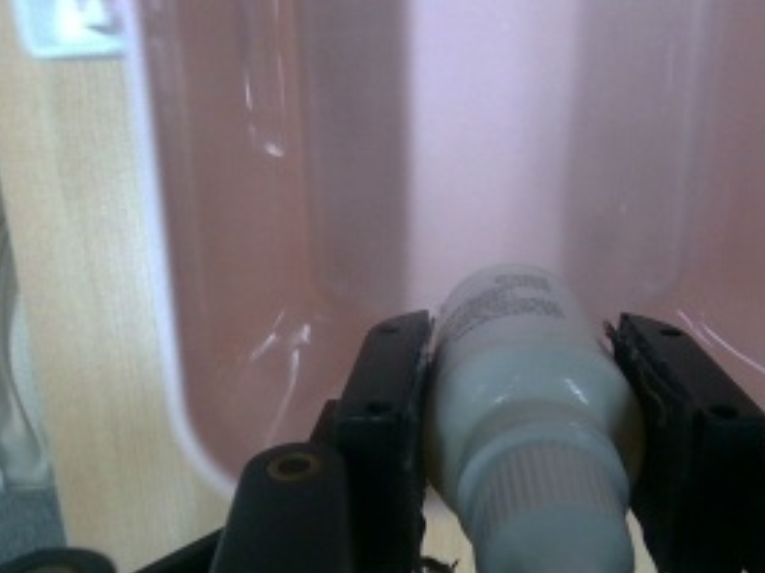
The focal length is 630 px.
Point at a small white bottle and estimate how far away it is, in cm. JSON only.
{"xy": [534, 432], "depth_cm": 7.3}
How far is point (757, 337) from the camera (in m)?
0.257
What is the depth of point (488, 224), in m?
0.234
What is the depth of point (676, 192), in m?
0.235
